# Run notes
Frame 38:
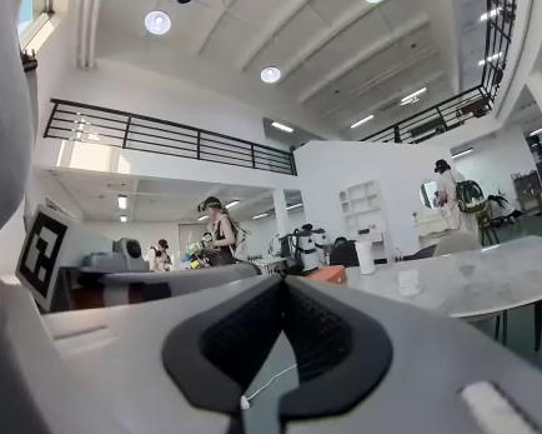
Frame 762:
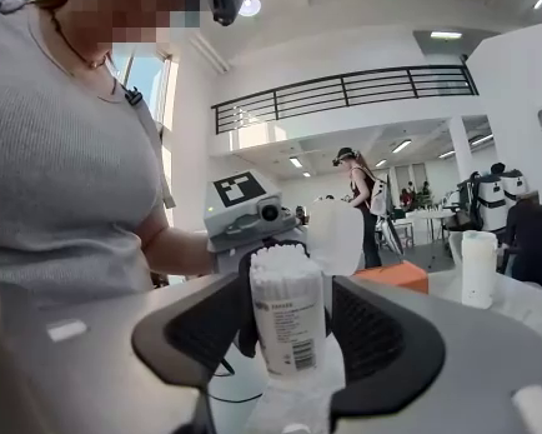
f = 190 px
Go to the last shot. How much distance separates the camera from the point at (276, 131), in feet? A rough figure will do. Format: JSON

{"estimate_ft": 12}

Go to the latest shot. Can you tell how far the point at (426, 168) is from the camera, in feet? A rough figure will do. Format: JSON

{"estimate_ft": 19}

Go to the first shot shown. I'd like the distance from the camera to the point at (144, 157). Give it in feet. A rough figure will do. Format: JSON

{"estimate_ft": 10}

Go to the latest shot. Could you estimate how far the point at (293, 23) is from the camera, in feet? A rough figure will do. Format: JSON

{"estimate_ft": 10}

